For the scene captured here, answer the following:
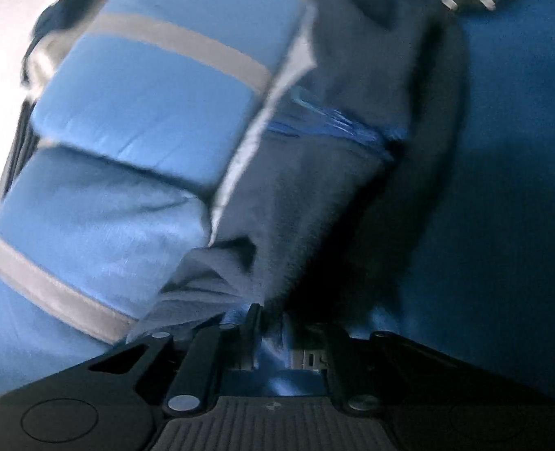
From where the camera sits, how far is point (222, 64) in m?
0.379

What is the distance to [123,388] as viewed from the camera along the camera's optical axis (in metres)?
0.058

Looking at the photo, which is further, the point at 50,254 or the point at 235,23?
the point at 235,23

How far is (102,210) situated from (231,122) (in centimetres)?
20.5

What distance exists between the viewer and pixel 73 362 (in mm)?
289

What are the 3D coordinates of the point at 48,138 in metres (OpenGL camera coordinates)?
(-0.355, 0.143, -0.361)

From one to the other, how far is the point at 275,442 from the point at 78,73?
49.1 centimetres

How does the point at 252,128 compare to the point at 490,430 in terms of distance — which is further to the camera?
the point at 252,128

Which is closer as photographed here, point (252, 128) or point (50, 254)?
point (50, 254)

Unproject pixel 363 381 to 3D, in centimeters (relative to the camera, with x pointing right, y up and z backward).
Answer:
(2.1, -3.6, -6.3)

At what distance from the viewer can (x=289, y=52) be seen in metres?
0.410

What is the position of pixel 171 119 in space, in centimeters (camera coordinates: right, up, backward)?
(-13.7, 14.1, -36.7)

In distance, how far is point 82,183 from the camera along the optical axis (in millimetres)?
334

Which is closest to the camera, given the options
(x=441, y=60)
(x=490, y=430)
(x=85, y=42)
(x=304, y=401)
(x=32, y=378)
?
(x=490, y=430)

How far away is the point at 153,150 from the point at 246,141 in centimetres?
12.7

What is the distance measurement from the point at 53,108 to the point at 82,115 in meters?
0.063

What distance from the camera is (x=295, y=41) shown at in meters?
0.413

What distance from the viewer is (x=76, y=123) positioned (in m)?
0.342

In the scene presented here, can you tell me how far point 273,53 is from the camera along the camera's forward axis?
0.404 m

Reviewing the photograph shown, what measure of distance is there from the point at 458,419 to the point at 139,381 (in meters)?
0.074

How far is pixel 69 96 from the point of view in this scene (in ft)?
1.099

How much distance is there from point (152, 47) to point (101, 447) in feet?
1.494

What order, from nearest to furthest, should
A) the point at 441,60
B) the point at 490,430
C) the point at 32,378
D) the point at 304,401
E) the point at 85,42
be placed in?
the point at 490,430
the point at 304,401
the point at 441,60
the point at 32,378
the point at 85,42
